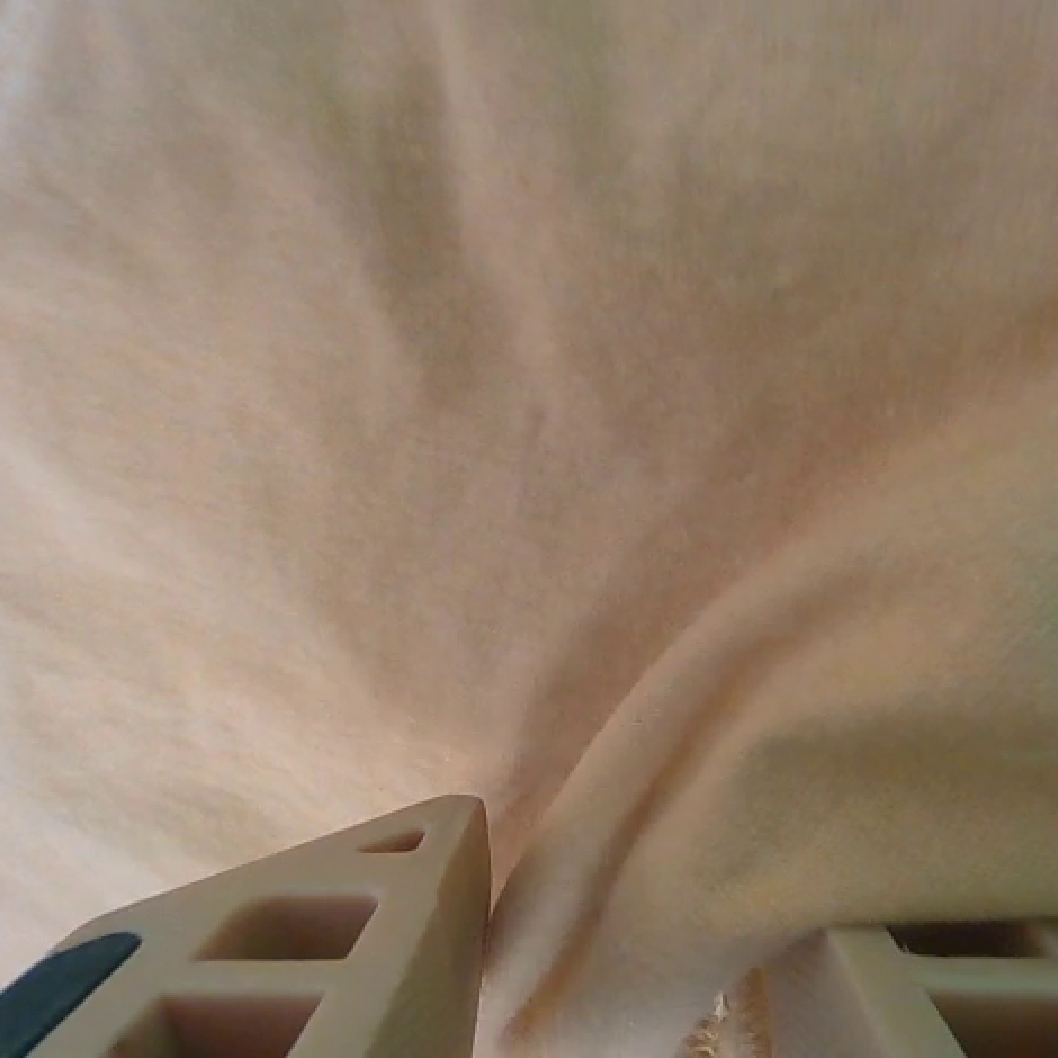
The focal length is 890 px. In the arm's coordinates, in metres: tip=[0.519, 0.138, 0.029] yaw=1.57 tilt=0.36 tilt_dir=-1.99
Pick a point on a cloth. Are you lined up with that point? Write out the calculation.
Cloth: pixel (732, 426)
Spot straight below the gripper: (622, 839)
Offset right in the image ≈ 0.009 m
Offset up in the image ≈ 0.043 m
Image right, in the arm's axes = (cos(yaw), sin(yaw)) = (cos(1.57), sin(1.57)) = (0.001, 1.000)
Image up, in the arm's axes = (-sin(yaw), cos(yaw)) = (-1.000, 0.001)
Move = offset right × image right + offset up × image up = 0.009 × (0.001, 1.000) + 0.043 × (-1.000, 0.001) = (-0.043, 0.009) m
New position = tip + move = (0.519, 0.138) + (-0.043, 0.009) = (0.476, 0.147) m
Distance to move = √((-0.043)² + 0.009²) = 0.044 m
Lined up (within 0.02 m)? 0.044 ≥ 0.02, so no
